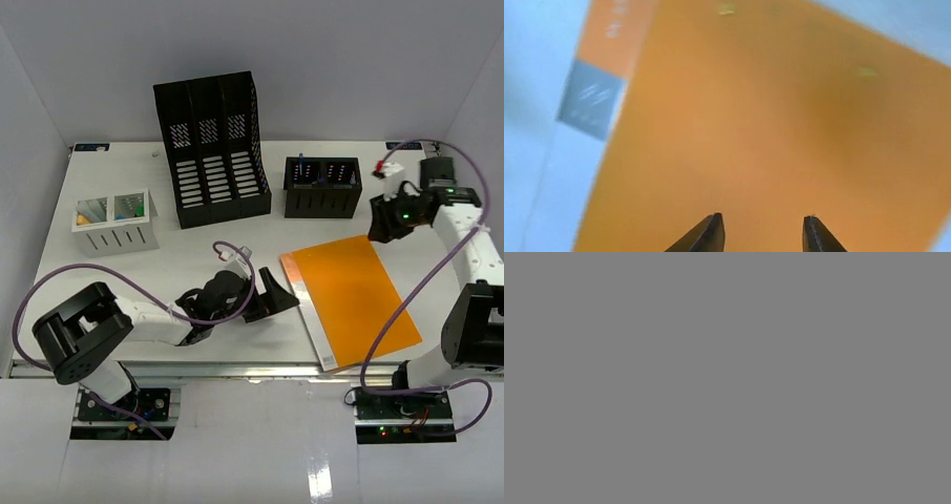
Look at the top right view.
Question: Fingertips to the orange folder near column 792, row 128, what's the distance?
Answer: 128 millimetres

